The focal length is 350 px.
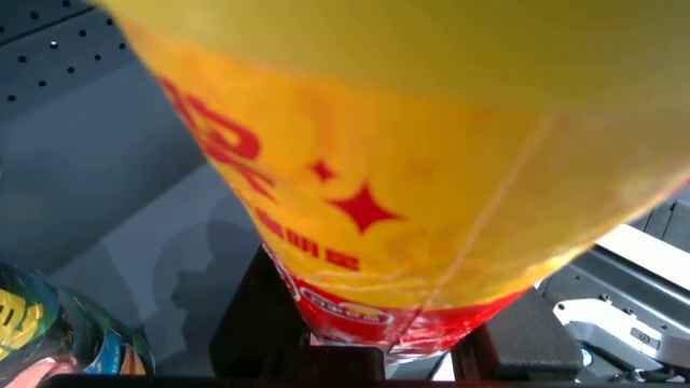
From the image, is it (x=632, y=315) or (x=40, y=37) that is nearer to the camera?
(x=40, y=37)

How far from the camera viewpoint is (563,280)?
1.405 feet

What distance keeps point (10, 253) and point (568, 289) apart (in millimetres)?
534

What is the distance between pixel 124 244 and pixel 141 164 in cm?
7.0

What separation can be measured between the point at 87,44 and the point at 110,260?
7.78 inches

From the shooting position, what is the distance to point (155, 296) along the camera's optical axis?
23.0 cm

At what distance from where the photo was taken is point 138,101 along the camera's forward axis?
1.022 feet

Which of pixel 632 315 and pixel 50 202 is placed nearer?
pixel 50 202

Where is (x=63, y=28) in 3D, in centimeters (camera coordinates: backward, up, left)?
(-28.4, 13.9, 23.0)

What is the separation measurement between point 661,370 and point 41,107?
63.3 centimetres

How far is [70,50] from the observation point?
295 mm

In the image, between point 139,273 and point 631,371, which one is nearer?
point 139,273

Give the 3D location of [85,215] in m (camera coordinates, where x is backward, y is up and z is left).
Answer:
(-0.253, -0.012, 0.188)

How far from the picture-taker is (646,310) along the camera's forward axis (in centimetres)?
40.3

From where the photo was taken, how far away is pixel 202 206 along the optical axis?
27.0cm

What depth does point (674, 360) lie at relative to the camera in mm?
355

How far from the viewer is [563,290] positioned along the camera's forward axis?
0.420 metres

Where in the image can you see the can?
(410, 162)
